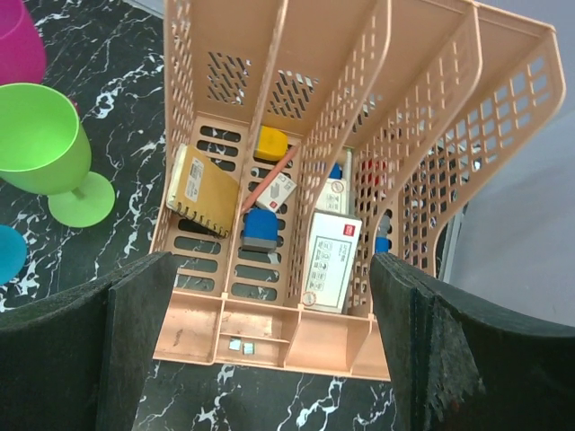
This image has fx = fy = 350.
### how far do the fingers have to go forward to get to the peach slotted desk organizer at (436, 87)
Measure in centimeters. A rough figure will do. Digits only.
23

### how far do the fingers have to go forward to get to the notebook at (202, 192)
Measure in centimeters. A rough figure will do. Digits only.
21

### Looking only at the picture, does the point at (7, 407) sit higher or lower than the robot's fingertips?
lower

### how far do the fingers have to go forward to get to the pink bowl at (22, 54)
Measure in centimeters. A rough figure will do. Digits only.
25

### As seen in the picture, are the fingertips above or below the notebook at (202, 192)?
below

